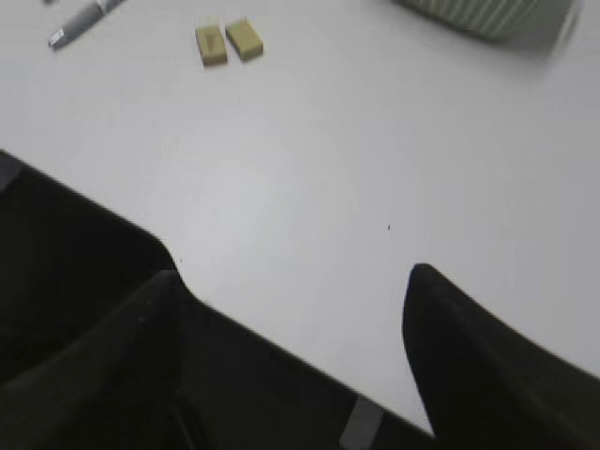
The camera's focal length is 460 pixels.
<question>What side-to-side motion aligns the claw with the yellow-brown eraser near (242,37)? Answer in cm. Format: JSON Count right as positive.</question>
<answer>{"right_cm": -4.2}</answer>
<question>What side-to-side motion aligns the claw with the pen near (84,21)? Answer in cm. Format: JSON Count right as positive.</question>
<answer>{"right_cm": -17.7}</answer>
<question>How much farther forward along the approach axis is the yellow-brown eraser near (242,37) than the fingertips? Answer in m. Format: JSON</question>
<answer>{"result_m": 0.333}</answer>
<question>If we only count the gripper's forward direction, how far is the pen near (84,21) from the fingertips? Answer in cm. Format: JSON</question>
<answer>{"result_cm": 33.7}</answer>
